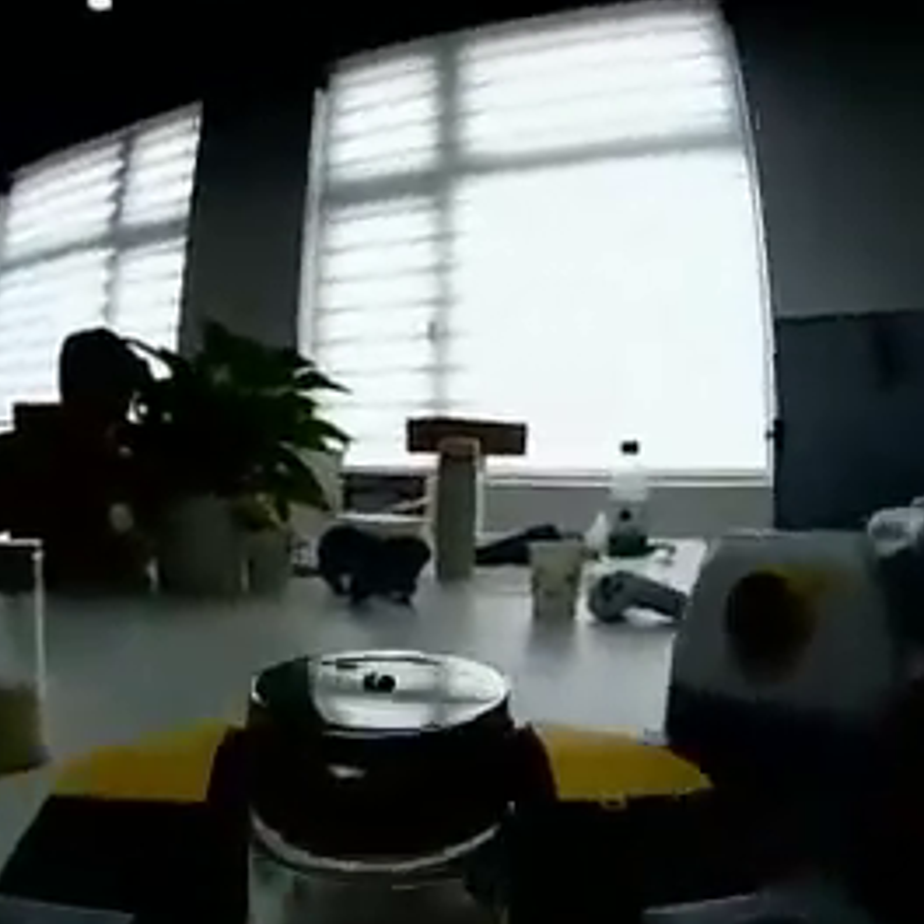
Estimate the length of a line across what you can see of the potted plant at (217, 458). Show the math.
Real size ≈ 23.6 cm
Edges: (138, 458), (309, 458)
Size in the image = 309 - 138 = 171 px
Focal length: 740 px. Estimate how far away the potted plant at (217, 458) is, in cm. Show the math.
Distance = focal length × real size / size in the image = 740 × 23.6 / 171 = 102.1 cm
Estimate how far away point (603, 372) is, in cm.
235.4
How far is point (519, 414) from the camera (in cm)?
246.9
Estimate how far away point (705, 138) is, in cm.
225.1
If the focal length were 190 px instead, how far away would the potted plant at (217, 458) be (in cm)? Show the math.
Distance = focal length × real size / size in the image = 190 × 23.6 / 171 = 26.2 cm
